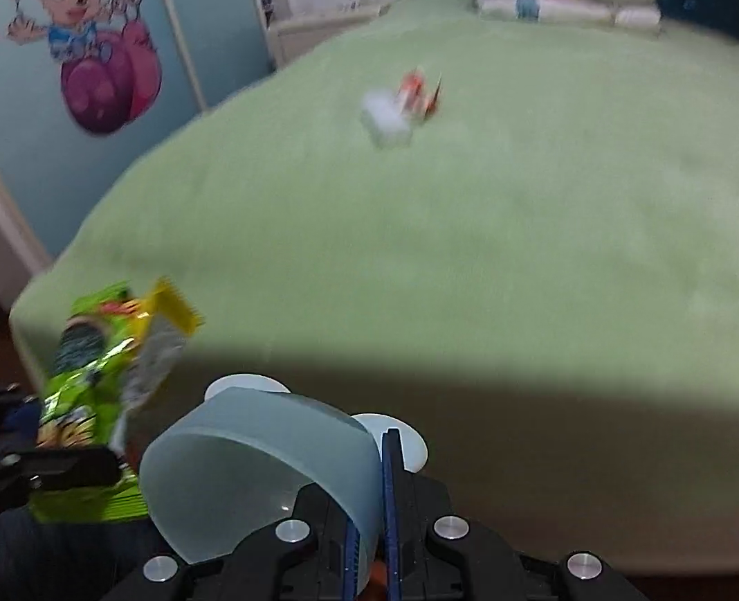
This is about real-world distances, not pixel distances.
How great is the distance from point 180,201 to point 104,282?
0.345ft

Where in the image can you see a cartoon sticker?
(79, 23)

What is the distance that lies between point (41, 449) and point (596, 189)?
37.4cm

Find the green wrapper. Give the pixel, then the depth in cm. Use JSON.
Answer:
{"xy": [100, 377], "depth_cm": 16.5}

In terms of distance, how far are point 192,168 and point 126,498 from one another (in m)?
0.368

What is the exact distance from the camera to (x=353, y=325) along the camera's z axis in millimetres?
233

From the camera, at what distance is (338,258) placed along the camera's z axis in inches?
10.76

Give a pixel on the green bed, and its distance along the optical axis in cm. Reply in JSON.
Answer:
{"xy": [578, 252], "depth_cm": 23.9}

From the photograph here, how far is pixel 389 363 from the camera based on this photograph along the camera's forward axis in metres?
0.216

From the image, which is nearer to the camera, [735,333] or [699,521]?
[735,333]

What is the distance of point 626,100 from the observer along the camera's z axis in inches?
18.35

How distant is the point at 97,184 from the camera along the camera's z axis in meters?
1.110

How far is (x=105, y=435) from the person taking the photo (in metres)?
0.162

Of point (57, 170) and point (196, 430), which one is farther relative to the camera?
point (57, 170)

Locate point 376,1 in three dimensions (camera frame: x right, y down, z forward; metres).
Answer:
(0.032, -1.514, 1.766)

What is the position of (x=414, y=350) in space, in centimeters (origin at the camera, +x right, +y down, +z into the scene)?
(2.3, 2.5, 21.3)

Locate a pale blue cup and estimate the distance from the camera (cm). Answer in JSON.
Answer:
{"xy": [259, 473], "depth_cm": 11.1}

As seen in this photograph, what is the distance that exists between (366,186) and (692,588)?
742 mm

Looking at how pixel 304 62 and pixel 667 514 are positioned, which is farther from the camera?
pixel 304 62

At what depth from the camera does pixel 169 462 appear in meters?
0.103

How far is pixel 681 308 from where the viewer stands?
19.5 centimetres
